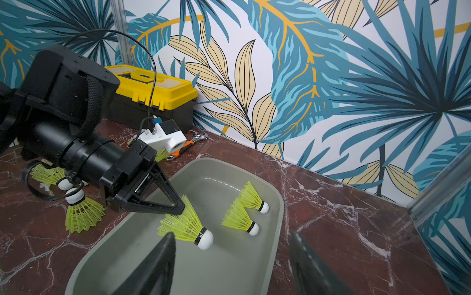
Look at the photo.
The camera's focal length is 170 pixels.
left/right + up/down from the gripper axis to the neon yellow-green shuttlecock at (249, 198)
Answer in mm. 40 to the right and 195 down
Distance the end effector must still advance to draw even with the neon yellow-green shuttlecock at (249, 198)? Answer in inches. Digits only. 9
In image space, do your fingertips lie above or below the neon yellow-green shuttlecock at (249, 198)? below
